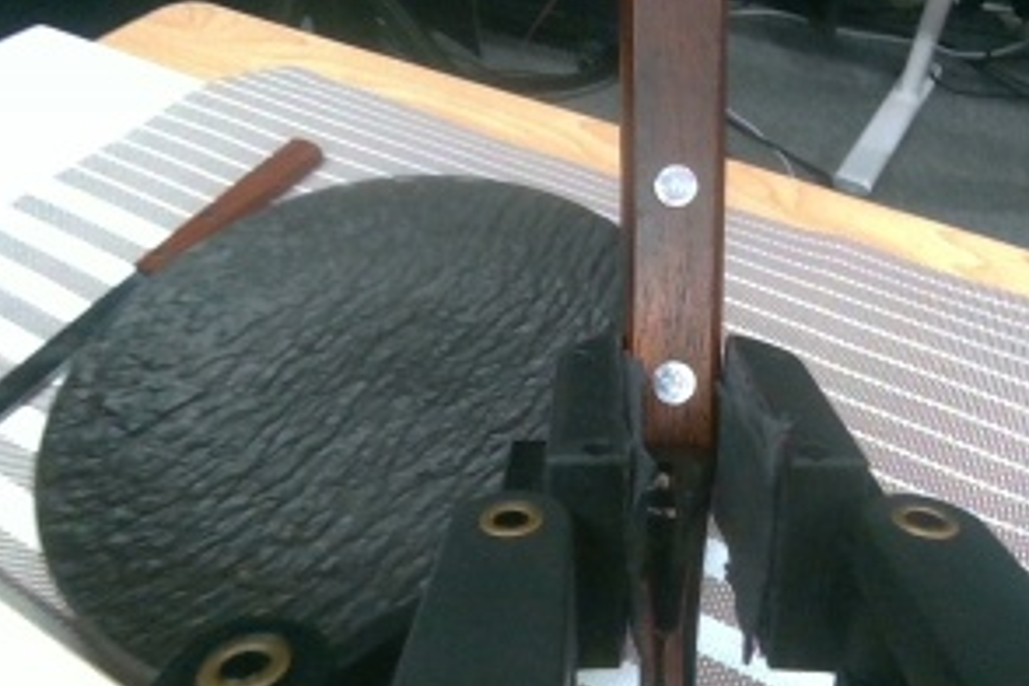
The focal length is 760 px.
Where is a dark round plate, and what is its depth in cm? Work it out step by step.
Location: (302, 397)
Edge pixels: (112, 646), (476, 184)
Apparent size = √((476 - 112)² + (646 - 184)²) = 588 px
Actual size ≈ 20.0 cm
Depth = focal length · actual size / apparent size = 760 · 20.0 / 588 = 25.9 cm
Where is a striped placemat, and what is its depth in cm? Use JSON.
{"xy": [971, 372], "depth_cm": 27.7}
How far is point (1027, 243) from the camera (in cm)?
127.4
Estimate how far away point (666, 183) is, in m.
0.088
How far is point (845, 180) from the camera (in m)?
1.356
